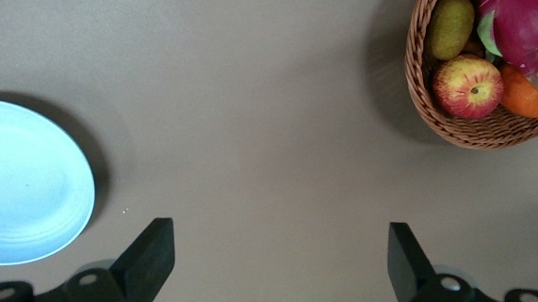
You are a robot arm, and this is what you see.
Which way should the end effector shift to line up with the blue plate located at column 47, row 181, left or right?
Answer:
left
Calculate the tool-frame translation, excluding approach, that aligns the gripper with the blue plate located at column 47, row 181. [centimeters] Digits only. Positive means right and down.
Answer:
-28.5, 4.7
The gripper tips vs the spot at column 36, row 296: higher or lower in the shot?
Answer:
higher
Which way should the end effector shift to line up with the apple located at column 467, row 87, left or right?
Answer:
right
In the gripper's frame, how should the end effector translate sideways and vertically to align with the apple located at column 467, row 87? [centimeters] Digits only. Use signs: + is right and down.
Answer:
18.2, -6.1
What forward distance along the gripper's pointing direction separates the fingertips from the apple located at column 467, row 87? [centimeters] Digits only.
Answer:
22.6
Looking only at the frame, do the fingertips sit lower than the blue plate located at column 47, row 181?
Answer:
yes
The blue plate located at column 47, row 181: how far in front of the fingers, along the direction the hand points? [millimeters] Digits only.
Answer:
247
